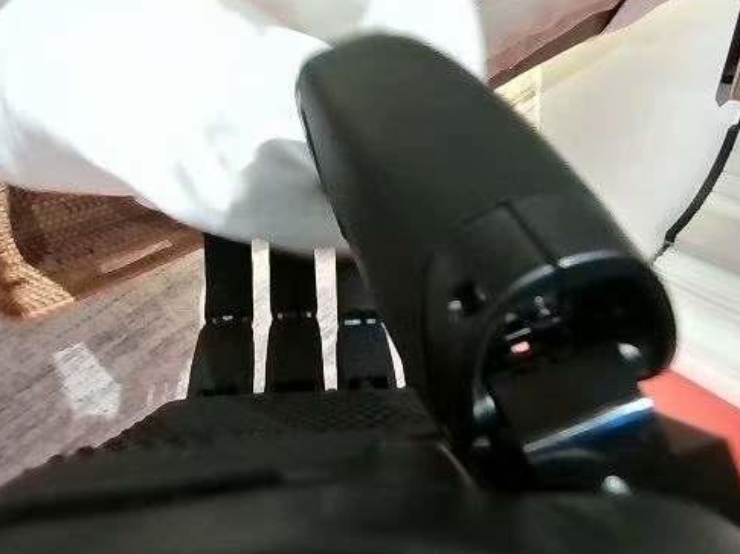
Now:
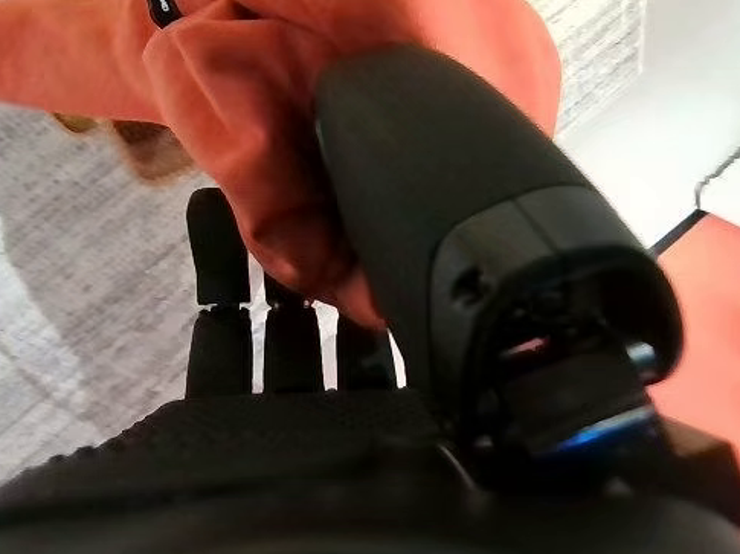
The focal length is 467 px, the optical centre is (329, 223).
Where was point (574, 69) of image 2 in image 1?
hidden
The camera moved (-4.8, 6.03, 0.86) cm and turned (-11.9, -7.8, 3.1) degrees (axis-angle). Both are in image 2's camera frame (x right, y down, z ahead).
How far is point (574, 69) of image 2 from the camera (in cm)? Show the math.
Match in image 1: hidden, so can't triangulate
Depth ≈ 137.3 cm
